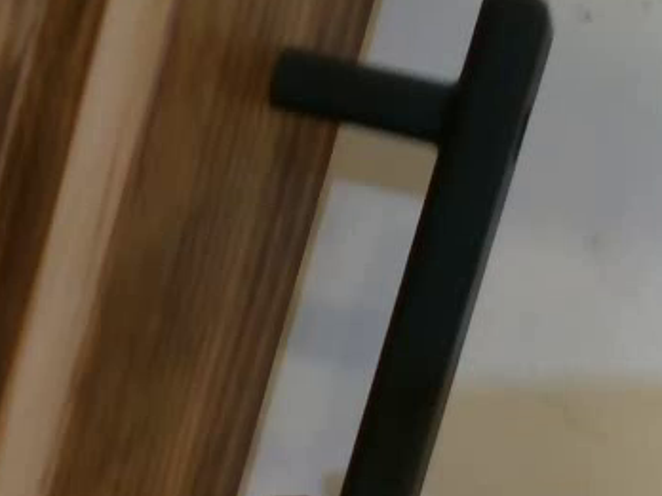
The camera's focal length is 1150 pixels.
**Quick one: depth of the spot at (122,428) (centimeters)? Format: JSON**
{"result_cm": 23.4}

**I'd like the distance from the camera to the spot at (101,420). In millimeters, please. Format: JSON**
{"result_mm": 225}

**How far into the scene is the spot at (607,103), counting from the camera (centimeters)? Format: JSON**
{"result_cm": 30.0}

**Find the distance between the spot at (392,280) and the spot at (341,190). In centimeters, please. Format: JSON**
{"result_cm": 2.9}

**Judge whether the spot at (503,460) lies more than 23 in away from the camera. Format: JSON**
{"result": false}

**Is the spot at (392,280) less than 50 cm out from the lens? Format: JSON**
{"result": true}

